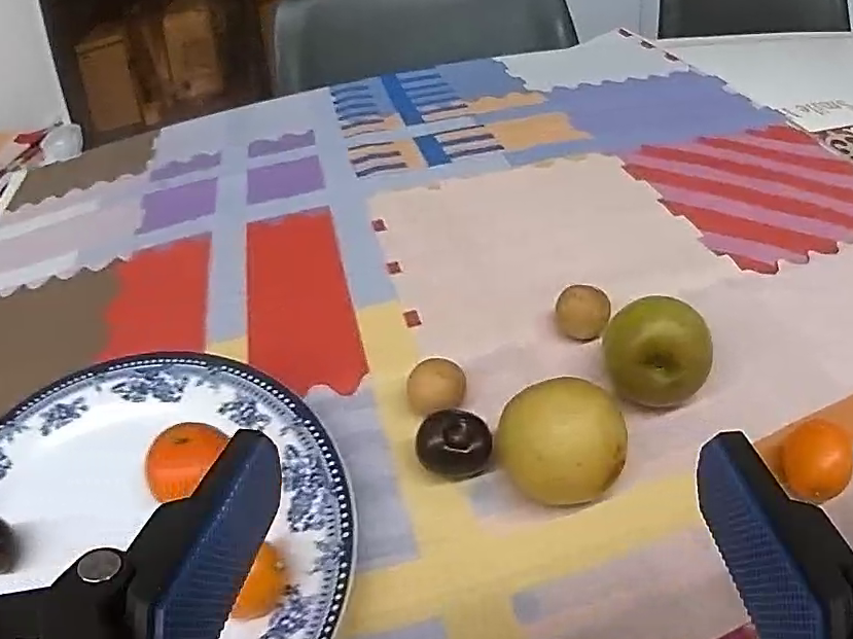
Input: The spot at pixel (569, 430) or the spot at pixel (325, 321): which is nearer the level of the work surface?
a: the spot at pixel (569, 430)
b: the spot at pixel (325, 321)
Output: b
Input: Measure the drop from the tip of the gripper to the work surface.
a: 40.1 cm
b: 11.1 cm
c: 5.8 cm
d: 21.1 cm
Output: b
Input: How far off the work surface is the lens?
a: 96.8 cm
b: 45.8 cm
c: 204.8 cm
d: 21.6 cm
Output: d
